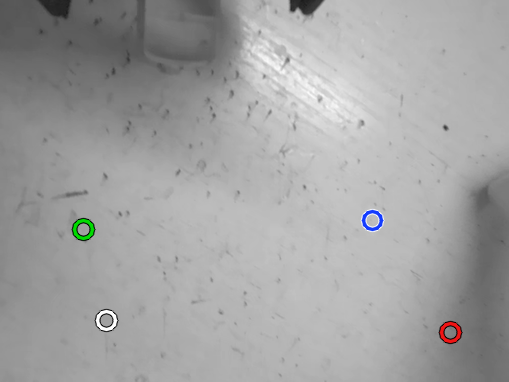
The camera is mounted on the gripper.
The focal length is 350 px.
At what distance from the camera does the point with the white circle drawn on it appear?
0.112 m, roughly.
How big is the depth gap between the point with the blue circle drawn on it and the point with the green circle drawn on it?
0.038 m.
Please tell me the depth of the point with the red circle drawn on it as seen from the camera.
About 0.162 m.
